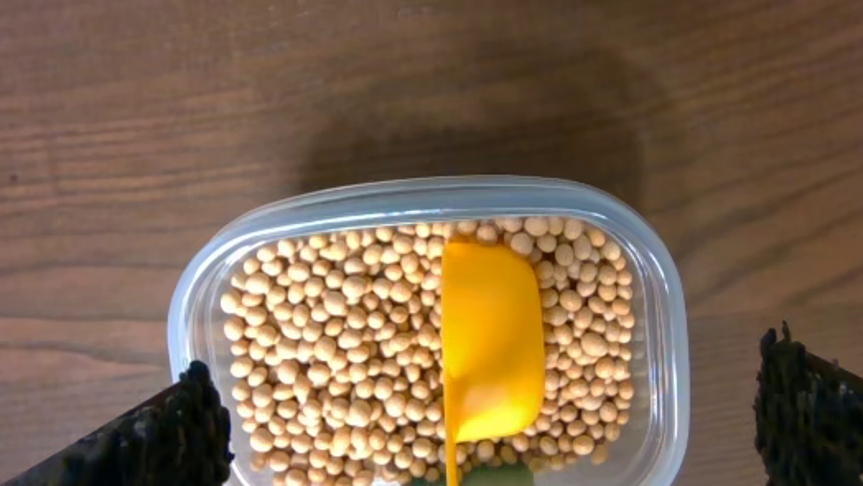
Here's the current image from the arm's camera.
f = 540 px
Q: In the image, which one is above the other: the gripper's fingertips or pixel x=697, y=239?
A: pixel x=697, y=239
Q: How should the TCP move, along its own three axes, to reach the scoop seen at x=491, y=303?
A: 5 mm to the right; 23 mm down; 67 mm forward
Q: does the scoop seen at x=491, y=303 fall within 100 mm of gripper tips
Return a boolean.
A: true
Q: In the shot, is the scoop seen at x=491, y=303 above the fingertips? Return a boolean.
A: true
